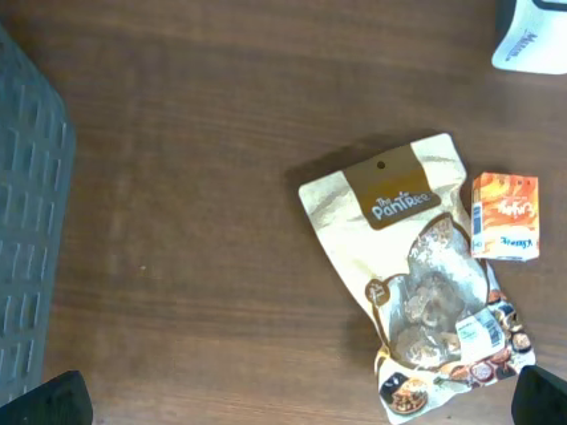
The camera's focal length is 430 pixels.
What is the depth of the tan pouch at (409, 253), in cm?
37.1
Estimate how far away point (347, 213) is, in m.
0.365
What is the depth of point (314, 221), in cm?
36.9
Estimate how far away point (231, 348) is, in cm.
38.9
